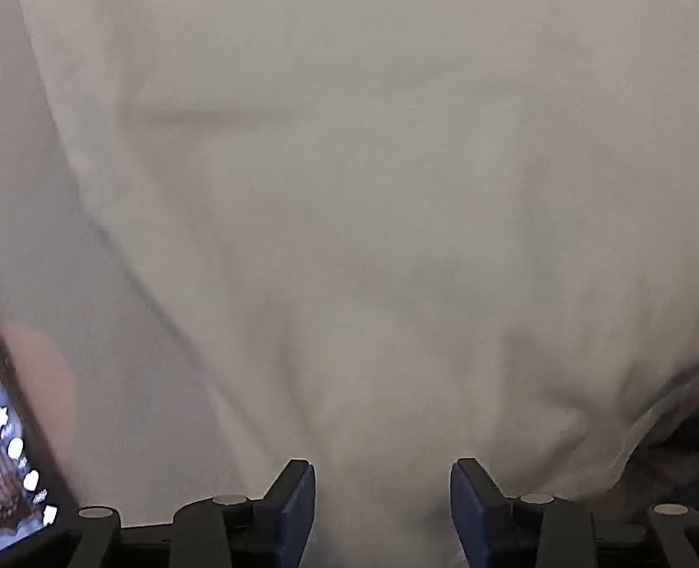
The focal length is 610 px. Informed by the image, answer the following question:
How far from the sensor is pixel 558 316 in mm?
230

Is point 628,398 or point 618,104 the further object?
point 618,104

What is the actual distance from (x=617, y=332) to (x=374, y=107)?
13.8 cm

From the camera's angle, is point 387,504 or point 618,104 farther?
point 618,104

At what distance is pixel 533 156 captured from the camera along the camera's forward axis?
0.253 metres

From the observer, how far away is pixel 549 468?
0.224 meters

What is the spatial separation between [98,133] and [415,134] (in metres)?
0.132

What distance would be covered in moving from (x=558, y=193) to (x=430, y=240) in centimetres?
6.1

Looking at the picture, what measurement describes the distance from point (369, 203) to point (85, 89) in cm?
13.3

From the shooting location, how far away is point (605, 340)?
229mm

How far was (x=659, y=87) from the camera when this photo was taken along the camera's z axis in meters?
0.267

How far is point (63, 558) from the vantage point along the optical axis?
83 millimetres

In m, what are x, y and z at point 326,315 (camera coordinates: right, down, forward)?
(-0.009, 0.012, 0.228)

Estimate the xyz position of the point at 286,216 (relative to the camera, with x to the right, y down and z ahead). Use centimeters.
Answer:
(-2.5, -2.6, 23.7)

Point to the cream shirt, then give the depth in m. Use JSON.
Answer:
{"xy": [426, 133], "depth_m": 0.254}

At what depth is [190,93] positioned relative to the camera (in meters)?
0.243

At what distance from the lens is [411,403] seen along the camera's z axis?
0.218m

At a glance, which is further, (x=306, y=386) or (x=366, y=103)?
(x=366, y=103)
